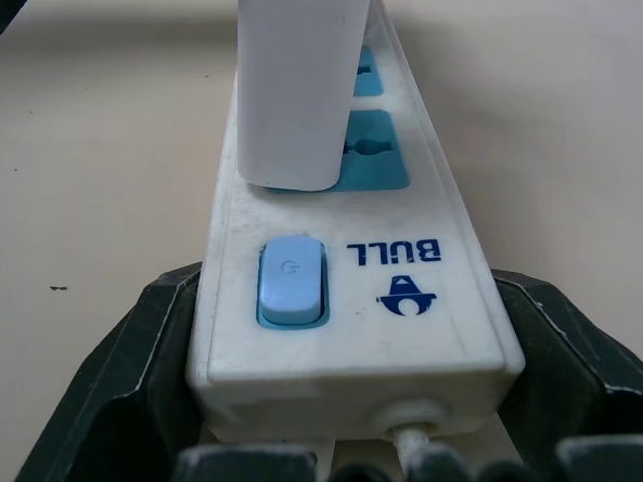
<question>Can you tell how far the spot at [218, 217] is from the camera, in m?</question>
<answer>0.087 m</answer>
<question>Depth to the spot at [335, 245], please. Report lengths in m.</question>
<answer>0.082 m</answer>
<question>Measure the straight-line distance from the spot at [218, 217] to the spot at [543, 325]. Report lengths in m.</question>
<answer>0.062 m</answer>
<question>The spot at [386, 151] is how far from the camera, in m?</question>
<answer>0.104 m</answer>
<question>please estimate depth for the spot at [82, 287]
Report lengths in m.</question>
<answer>0.114 m</answer>
<question>Let me check the distance from the spot at [335, 245] to the spot at [386, 151]. Report lengths in m.</question>
<answer>0.034 m</answer>
<question>what depth is the spot at [255, 202] at
Report lengths in m.</question>
<answer>0.089 m</answer>
